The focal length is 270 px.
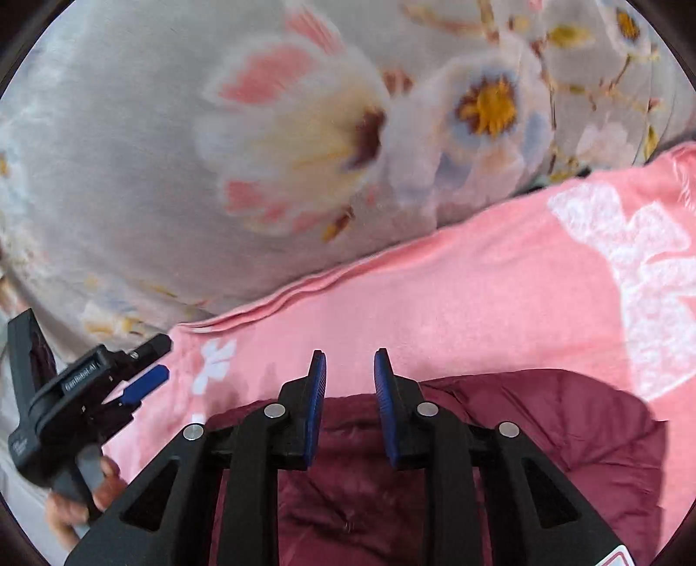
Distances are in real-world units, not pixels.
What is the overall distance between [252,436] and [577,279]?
283 millimetres

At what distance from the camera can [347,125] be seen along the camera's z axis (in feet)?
0.561

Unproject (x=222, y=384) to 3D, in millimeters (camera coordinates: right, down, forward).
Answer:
(-183, 132, 341)

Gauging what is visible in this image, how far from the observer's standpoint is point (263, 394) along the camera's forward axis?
0.297m

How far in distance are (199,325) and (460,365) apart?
1.266 ft

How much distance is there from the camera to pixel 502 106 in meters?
0.171

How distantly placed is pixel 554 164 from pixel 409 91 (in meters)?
0.243

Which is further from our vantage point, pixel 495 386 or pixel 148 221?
pixel 148 221

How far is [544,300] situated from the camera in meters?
0.200

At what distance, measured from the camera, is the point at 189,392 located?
0.361m

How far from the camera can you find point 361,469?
18.7 cm

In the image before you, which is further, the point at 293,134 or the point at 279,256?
the point at 279,256

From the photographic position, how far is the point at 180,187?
18.7 centimetres

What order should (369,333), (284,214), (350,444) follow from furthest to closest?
(369,333) → (284,214) → (350,444)

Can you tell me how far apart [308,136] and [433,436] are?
19.7 centimetres

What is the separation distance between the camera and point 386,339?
252mm

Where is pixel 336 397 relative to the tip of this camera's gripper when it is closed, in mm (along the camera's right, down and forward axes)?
(-14, 65, 118)

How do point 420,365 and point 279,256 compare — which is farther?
point 279,256

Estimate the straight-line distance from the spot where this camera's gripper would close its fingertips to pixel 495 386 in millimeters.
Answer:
114

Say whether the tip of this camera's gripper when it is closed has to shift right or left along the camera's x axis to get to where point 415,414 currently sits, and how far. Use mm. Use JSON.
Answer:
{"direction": "right", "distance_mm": 18}

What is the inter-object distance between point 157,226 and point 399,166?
24.3 cm

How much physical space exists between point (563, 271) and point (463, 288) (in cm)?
11.0

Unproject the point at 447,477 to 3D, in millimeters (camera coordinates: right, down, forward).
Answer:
(23, 43, 49)

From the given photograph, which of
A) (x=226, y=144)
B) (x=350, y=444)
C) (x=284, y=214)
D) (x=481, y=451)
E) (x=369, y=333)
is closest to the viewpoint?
(x=481, y=451)

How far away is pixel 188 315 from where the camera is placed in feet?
1.293

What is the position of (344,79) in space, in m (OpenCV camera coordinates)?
(-0.004, -0.144, 0.141)

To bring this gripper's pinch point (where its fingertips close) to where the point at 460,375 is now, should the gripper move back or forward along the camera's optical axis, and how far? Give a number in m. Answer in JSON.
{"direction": "forward", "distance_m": 0.075}
